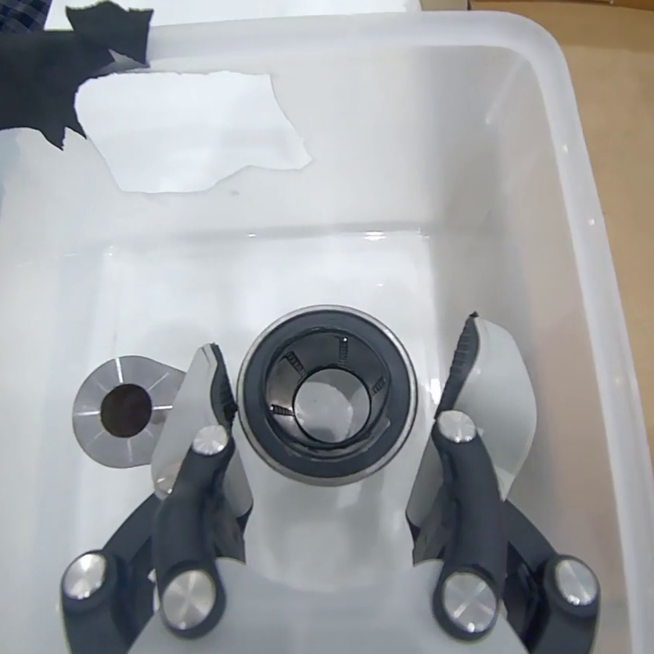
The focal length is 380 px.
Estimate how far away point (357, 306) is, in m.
0.18
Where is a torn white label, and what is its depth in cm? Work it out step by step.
Position in the image: (162, 130)
Opposite edges: (87, 134), (294, 129)
Size in the image = sqrt((294 - 87)**2 + (134 - 129)**2) = 207 px
True size ~ 7.2 cm
Depth = focal length * true size / size in the image = 380 * 7.2 / 207 = 13.2 cm
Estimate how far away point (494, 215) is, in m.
0.13
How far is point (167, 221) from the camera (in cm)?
18.0
